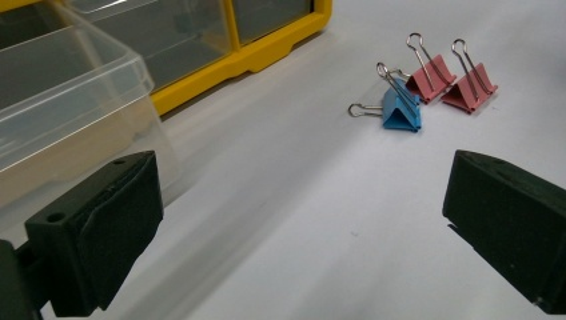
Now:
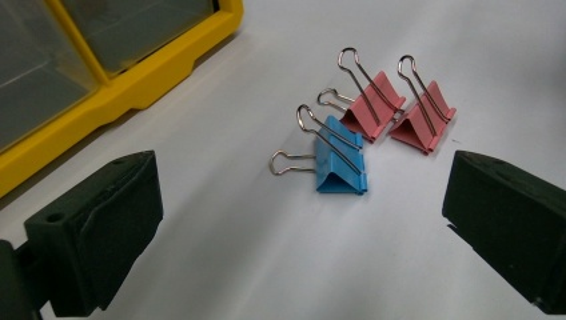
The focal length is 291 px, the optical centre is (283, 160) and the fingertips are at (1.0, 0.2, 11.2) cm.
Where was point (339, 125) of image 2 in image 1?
[404, 87]
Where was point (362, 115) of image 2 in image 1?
[421, 82]
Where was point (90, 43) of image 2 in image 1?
[236, 20]
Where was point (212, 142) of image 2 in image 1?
[305, 95]
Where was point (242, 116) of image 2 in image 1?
[328, 81]
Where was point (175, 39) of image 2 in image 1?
[279, 29]
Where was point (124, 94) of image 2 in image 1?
[248, 57]
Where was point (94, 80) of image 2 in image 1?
[230, 46]
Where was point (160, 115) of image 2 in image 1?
[267, 77]
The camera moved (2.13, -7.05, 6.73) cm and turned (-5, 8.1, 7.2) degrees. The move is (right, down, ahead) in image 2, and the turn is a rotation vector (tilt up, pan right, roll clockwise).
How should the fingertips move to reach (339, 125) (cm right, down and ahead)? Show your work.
Same point in image 1: (404, 87)
Lens distortion: small
With the camera's turn undone = (404, 87) rotated by (5, -8.1, -7.2) degrees = (350, 51)
Disparity in y = 51 - 125 = -74 px
Pixels from centre = 51 - 160 = -109 px
Depth = (focal length · move down - pixels from centre · move ahead) / disparity = (291 · (-7.05) - (-109) · 6.73) / (-74) = (-2051.55 - (-733.57)) / (-74) = -1317.98 / (-74) = 17.8 cm
Right of the camera = (x - centre x) · depth / focal length = (339 - 283) · 17.8 / 291 = 3.4 cm
Down from the camera = (y - centre y) · depth / focal length = (125 - 160) · 17.8 / 291 = -2.1 cm
Offset = (right, down, depth) - fingertips = (3.4, -2.1, 17.8) - (1.0, 0.2, 11.2) = (2.4, -2.3, 6.6) cm
Between the fingers? no
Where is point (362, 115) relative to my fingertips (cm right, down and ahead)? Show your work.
Same point in image 1: (421, 82)
Lens distortion: small
With the camera's turn undone = (421, 82) rotated by (5, -8.1, -7.2) degrees = (365, 45)
Disparity in y = 45 - 115 = -70 px
Pixels from centre = 45 - 160 = -115 px
Depth = (focal length · move down - pixels from centre · move ahead) / disparity = (291 · (-7.05) - (-115) · 6.73) / (-70) = (-2051.55 - (-773.95)) / (-70) = -1277.6 / (-70) = 18.3 cm
Right of the camera = (x - centre x) · depth / focal length = (362 - 283) · 18.3 / 291 = 5.0 cm
Down from the camera = (y - centre y) · depth / focal length = (115 - 160) · 18.3 / 291 = -2.8 cm
Offset = (right, down, depth) - fingertips = (5.0, -2.8, 18.3) - (1.0, 0.2, 11.2) = (4.0, -3.0, 7.1) cm
Between the fingers? no
